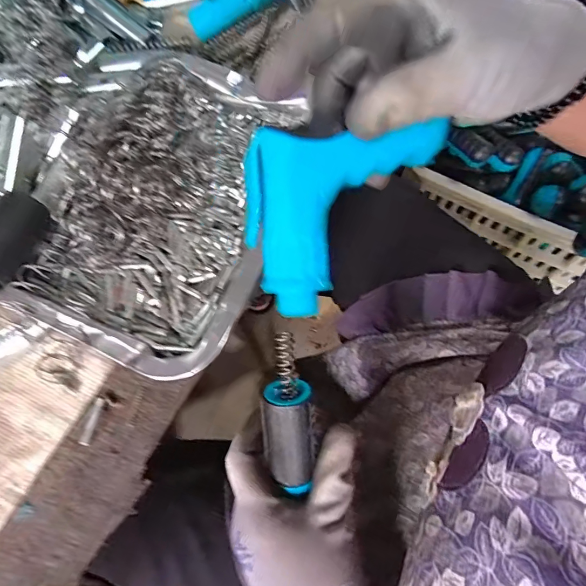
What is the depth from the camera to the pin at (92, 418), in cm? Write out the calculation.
Edge pixels: (101, 397), (81, 445)
Physical size parallel to the image plane ≈ 3.4 cm
Size in pixels = √((101 - 81)² + (445 - 397)²) = 52 px
Focal length ≈ 390 px
Depth = focal length × physical size / size in pixels = 390 × 3.4 / 52 = 25.5 cm
